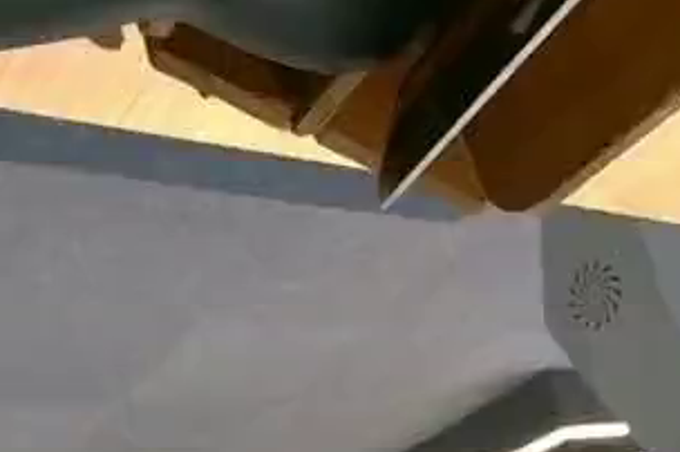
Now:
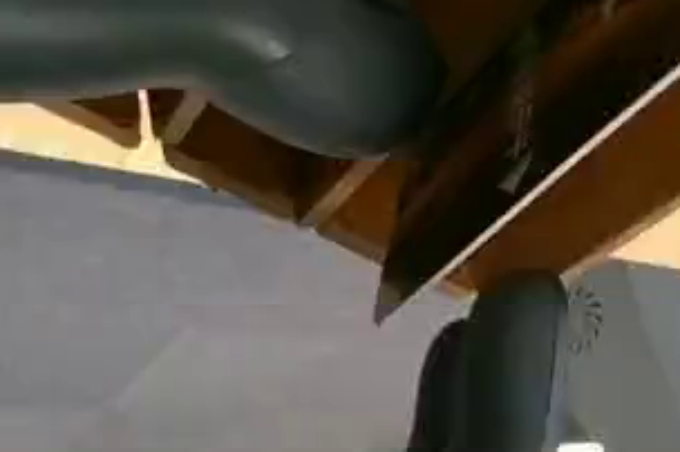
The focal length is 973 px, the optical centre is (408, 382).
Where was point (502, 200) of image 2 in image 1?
[512, 43]
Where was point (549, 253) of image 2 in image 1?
[565, 152]
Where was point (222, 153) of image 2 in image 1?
[211, 59]
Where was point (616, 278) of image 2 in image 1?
[629, 238]
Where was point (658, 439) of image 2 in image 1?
out of view
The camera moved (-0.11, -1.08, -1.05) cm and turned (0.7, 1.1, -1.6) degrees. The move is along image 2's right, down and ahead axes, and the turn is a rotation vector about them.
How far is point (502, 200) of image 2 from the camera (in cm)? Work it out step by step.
Match in image 1: (512, 43)
Lens distortion: small
Corrected for the turn = (512, 43) rotated by (-0.7, -1.1, 1.6) degrees = (502, 60)
Disparity in y = 60 - 200 = -140 px
Pixels from centre = 60 - 382 = -322 px
Depth = (focal length × move down - pixels from centre × move ahead) / disparity = (973 × (-1.08) - (-322) × (-1.05)) / (-140) = (-1050.84 - 338.1) / (-140) = -1388.94 / (-140) = 9.9 cm
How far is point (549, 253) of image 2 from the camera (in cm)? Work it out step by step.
Match in image 1: (565, 152)
Lens distortion: small
Corrected for the turn = (565, 152) rotated by (-0.7, -1.1, 1.6) degrees = (552, 169)
Disparity in y = 169 - 253 = -84 px
Pixels from centre = 169 - 382 = -213 px
Depth = (focal length × move down - pixels from centre × move ahead) / disparity = (973 × (-1.08) - (-213) × (-1.05)) / (-84) = (-1050.84 - 223.65) / (-84) = -1274.49 / (-84) = 15.2 cm
